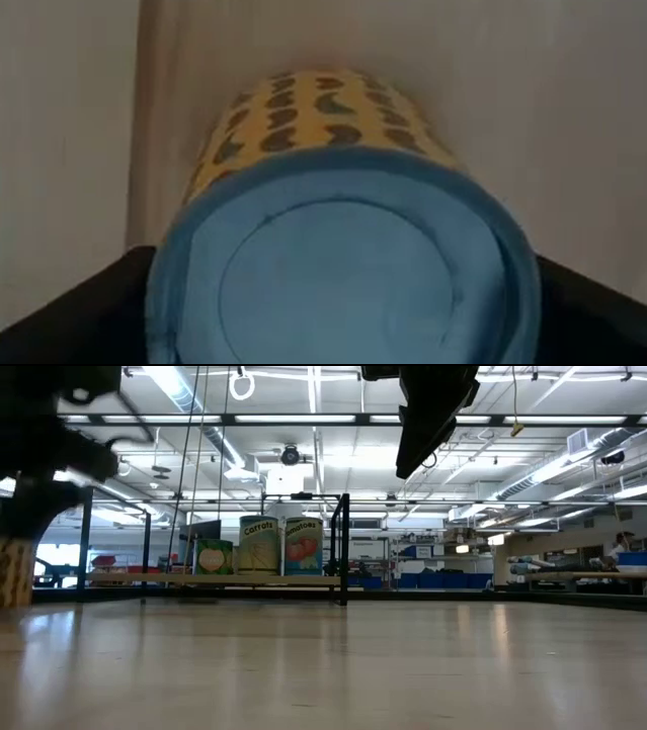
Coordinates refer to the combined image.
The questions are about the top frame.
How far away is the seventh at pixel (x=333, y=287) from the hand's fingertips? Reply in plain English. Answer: Distance from the fingertips to the seventh at pixel (x=333, y=287): 12 millimetres.
